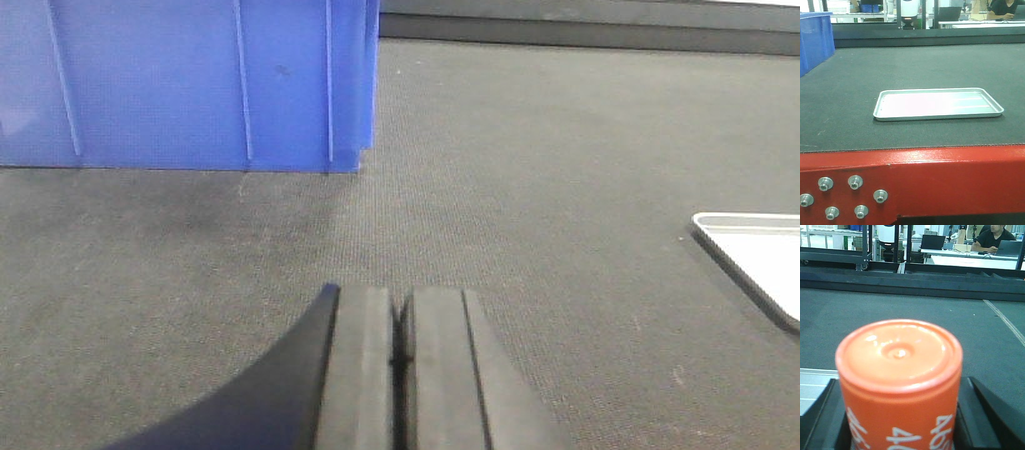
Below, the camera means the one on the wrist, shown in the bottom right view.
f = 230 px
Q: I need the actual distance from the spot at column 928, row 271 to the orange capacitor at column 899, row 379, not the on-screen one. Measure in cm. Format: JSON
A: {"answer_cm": 203.6}
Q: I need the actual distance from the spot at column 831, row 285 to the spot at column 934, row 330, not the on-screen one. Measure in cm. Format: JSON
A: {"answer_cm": 113.6}
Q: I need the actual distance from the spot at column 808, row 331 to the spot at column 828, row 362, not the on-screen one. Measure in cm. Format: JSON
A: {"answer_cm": 20.5}
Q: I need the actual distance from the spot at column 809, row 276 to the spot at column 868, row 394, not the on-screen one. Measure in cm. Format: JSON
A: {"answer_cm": 118.5}
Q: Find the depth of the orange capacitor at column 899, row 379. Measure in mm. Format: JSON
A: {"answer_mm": 73}
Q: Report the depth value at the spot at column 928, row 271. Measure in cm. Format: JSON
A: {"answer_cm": 201.7}
